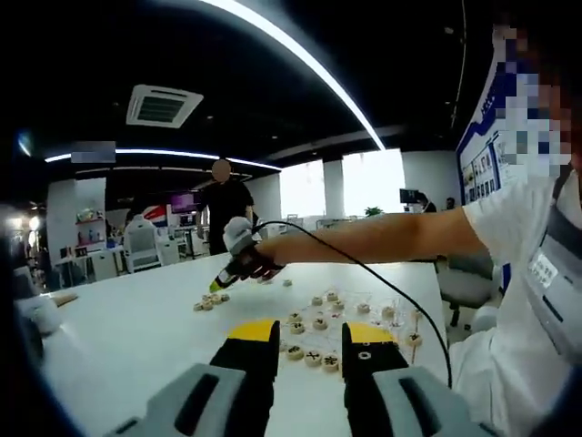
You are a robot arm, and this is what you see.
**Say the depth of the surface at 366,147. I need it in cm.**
About 465 centimeters

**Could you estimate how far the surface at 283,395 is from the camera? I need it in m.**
About 0.18 meters

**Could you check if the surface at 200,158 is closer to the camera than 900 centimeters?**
Yes

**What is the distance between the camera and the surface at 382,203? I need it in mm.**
About 4652 millimeters

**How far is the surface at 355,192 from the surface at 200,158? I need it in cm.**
About 443 centimeters

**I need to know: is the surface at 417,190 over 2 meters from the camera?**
Yes

